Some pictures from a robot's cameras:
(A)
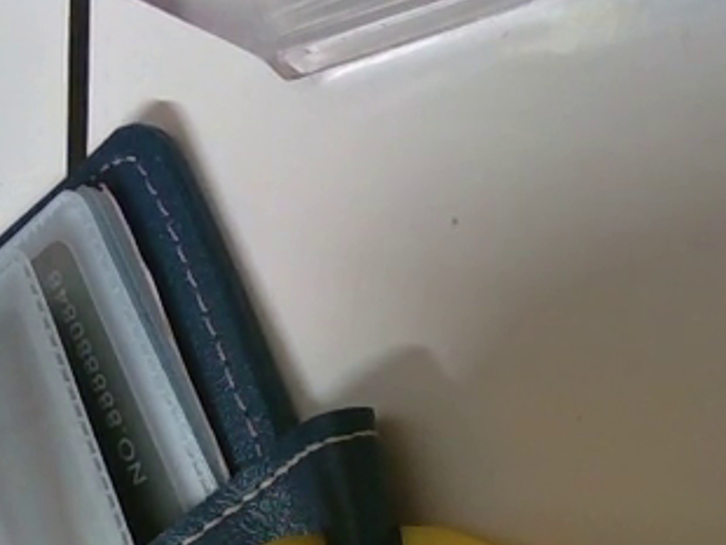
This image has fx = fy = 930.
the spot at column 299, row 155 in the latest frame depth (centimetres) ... 9.8
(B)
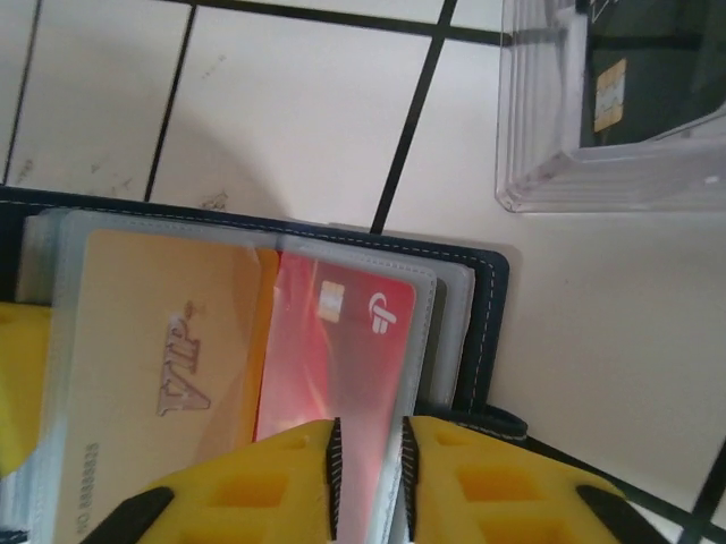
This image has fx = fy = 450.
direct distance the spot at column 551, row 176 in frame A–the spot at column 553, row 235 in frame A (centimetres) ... 0.5
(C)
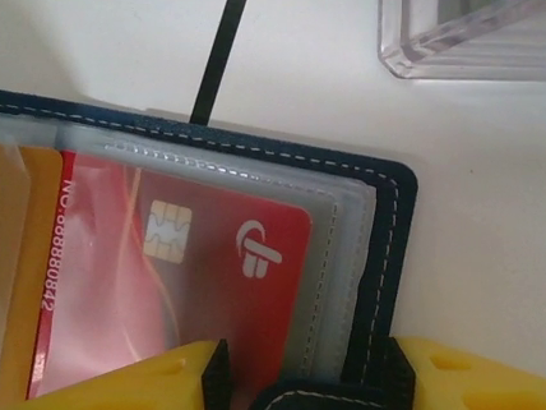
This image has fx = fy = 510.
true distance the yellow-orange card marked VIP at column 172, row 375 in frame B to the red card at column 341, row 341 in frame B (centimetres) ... 4.9
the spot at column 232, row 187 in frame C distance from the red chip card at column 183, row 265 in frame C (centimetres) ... 1.7
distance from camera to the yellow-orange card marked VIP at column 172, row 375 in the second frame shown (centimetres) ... 12.5
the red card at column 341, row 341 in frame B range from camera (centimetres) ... 12.6
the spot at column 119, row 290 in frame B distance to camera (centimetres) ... 11.2
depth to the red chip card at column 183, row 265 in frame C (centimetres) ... 9.5
